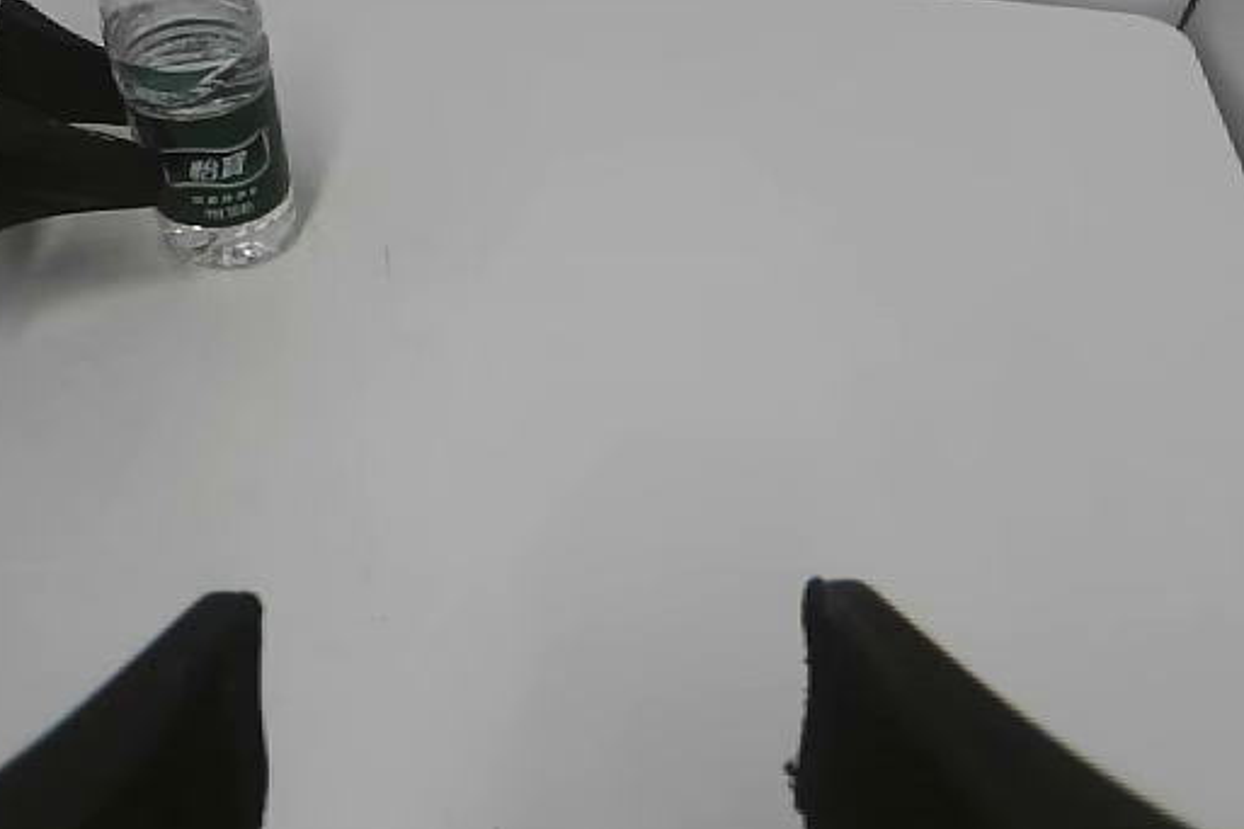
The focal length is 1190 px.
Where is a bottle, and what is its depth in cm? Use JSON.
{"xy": [200, 105], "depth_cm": 43.3}
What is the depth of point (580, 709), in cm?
37.9
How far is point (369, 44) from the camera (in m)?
0.609
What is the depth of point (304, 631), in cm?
39.2
